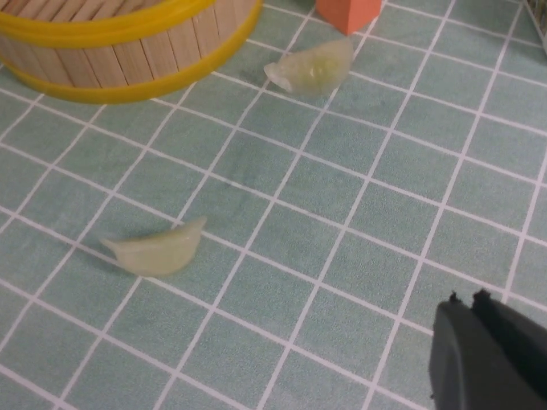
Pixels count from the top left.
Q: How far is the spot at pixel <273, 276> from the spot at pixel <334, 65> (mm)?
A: 164 mm
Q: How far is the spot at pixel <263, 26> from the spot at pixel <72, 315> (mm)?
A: 260 mm
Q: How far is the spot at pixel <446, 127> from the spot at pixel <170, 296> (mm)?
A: 216 mm
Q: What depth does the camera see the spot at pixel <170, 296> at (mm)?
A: 302 mm
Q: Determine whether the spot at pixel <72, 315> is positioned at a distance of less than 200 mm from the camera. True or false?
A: false
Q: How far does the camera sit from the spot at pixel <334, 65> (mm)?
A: 374 mm
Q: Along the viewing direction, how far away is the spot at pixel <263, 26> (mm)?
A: 415 mm
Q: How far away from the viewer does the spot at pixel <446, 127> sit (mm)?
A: 358 mm
